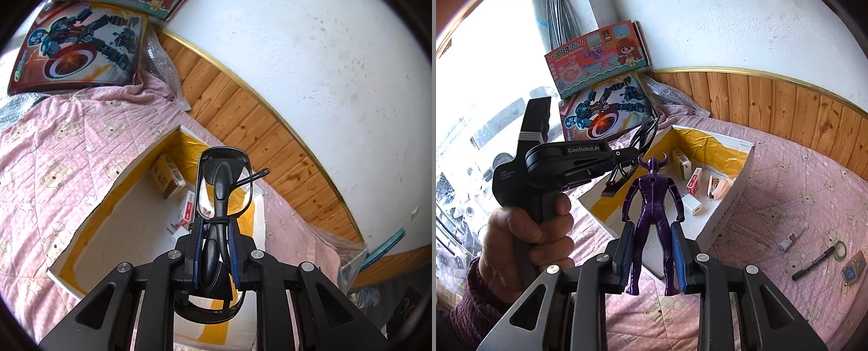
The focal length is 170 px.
The small tube at (787, 241) to the pink stapler at (719, 188), how far? 19.9 cm
farther from camera: the packet at (694, 184) than the small tube at (787, 241)? Reply YES or NO. YES
The white charger at (693, 207) is how far from the camera? 34.3 cm
Using depth, how far is the packet at (694, 184) from the spot at pixel (577, 252)? 31.8 cm
The pink stapler at (719, 188) is how far from the camera? 35.8 cm
